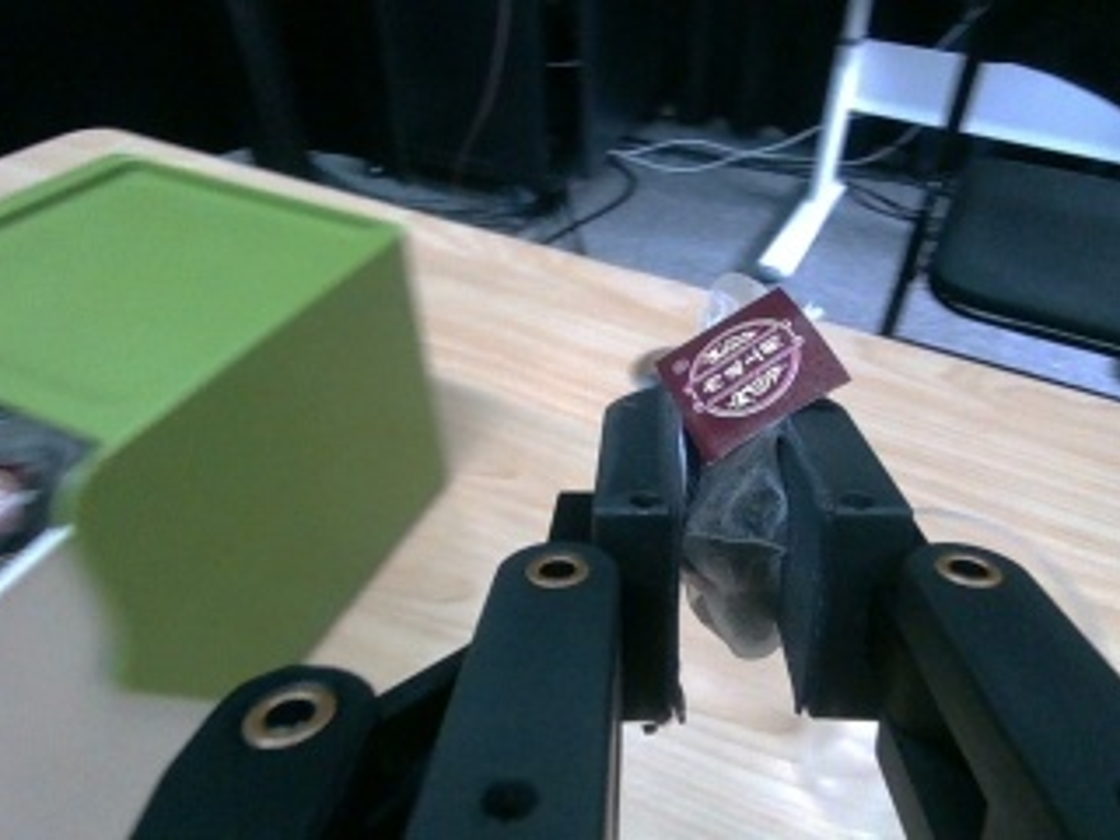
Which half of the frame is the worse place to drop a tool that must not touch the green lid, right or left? left
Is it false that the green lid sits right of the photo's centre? yes
